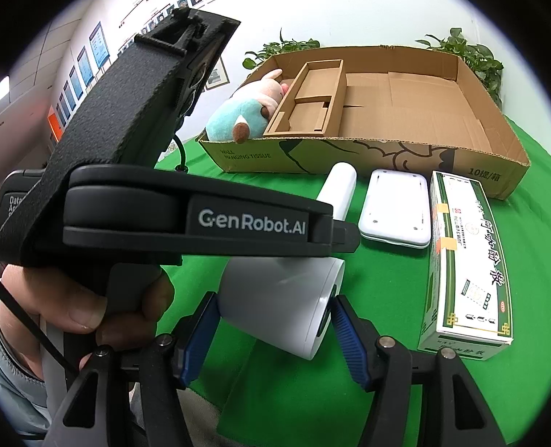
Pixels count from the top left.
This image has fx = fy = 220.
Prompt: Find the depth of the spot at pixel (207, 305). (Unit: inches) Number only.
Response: 3.9

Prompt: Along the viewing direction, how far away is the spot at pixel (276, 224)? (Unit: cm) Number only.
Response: 6.9

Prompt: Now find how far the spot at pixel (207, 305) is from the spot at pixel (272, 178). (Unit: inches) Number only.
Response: 8.9

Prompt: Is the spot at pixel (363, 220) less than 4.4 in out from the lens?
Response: no

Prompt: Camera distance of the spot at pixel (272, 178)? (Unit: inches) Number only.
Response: 11.8

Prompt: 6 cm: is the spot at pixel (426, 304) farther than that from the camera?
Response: yes

